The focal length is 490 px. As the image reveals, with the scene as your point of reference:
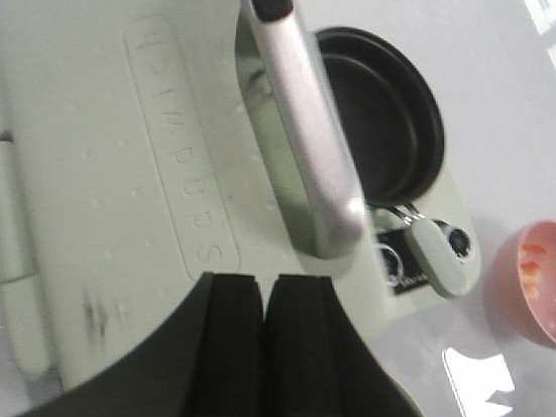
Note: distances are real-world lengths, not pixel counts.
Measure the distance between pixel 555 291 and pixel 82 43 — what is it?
20.56 inches

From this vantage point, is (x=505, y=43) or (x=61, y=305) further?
(x=505, y=43)

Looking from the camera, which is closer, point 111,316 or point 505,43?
point 111,316

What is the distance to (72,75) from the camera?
27.0cm

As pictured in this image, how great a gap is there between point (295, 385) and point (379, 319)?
0.227m

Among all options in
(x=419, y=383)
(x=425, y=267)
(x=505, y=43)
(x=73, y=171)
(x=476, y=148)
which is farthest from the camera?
(x=505, y=43)

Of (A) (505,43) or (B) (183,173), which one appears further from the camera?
(A) (505,43)

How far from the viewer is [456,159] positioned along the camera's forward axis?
22.74 inches

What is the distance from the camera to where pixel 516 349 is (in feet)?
1.713

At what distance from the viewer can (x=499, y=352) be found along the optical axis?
509 mm

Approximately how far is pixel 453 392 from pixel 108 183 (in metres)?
0.370

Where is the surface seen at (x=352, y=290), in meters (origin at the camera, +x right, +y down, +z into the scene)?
(0.043, 0.048, 0.290)

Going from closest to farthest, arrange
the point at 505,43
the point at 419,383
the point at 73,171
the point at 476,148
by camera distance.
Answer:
the point at 73,171 → the point at 419,383 → the point at 476,148 → the point at 505,43

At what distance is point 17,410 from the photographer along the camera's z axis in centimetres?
29.9

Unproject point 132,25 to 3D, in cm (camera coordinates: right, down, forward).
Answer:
(-8.6, -10.8, 29.1)

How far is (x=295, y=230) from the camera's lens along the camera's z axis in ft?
0.935

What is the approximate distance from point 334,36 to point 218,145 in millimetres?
195

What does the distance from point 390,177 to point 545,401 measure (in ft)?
0.968

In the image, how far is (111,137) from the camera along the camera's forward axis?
268 mm

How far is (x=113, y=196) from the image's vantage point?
0.851 ft

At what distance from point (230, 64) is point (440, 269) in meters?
0.209

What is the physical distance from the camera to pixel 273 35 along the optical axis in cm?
24.3

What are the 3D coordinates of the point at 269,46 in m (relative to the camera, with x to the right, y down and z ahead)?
(-0.004, -0.080, 0.245)
